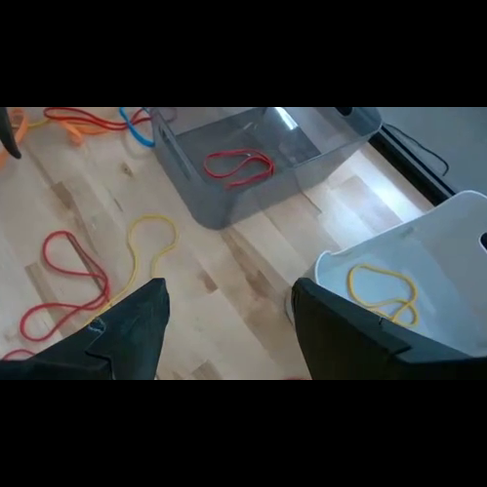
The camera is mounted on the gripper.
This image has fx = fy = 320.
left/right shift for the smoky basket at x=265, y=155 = right 6 cm
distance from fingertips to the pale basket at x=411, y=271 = 29 cm
